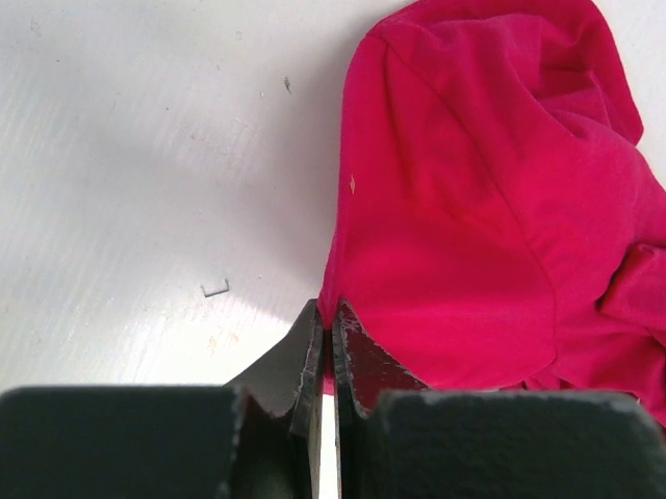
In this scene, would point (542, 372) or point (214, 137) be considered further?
point (542, 372)

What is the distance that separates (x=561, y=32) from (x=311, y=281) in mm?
202

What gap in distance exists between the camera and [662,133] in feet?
1.033

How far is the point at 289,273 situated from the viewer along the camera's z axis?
24.5 cm

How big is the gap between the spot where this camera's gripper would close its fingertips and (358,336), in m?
0.044

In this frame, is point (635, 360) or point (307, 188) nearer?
point (307, 188)

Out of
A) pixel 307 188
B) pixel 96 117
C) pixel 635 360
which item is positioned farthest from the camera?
pixel 635 360

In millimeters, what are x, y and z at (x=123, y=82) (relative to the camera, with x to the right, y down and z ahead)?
(-94, -74, 199)

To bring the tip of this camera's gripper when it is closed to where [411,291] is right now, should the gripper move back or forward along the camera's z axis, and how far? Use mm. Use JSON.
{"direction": "forward", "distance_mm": 75}

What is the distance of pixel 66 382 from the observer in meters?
0.220

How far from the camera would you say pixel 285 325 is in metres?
0.251

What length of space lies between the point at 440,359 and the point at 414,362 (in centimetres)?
1.6

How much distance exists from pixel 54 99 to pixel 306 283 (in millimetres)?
145

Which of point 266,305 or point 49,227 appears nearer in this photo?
point 49,227

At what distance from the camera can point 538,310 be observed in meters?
0.257

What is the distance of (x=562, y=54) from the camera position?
260mm

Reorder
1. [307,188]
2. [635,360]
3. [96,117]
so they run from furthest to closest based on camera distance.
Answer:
1. [635,360]
2. [307,188]
3. [96,117]

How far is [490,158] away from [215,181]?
0.450 feet

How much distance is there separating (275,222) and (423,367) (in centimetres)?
10.7

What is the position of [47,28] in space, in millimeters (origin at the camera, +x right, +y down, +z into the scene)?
(-119, -92, 186)

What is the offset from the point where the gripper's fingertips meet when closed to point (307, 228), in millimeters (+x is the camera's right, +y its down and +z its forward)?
(-11, -34, 93)

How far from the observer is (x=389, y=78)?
0.220 metres

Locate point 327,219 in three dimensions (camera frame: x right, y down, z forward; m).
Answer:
(-0.005, -0.015, 0.245)

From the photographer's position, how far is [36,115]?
191 mm

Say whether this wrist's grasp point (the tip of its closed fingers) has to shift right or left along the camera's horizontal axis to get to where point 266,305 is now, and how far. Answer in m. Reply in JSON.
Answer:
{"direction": "left", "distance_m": 0.033}

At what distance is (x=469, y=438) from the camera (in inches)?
1.20

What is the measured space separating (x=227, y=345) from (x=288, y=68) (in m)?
0.147
